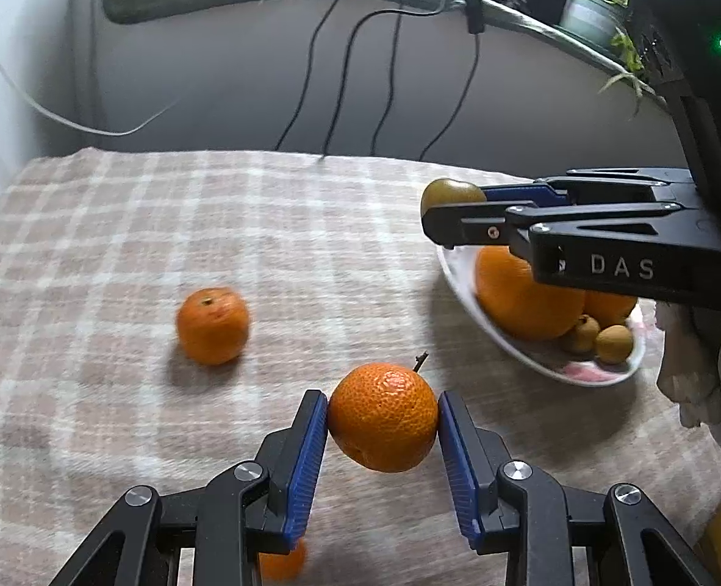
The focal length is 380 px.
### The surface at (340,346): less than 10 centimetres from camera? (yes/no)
no

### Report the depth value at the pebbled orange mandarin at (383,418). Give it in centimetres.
10.5 centimetres

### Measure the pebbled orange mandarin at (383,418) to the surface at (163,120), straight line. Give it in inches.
18.6 inches

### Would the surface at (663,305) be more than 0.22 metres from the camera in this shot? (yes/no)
no

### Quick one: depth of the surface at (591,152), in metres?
0.544 metres

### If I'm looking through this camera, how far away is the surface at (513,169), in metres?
0.557 metres

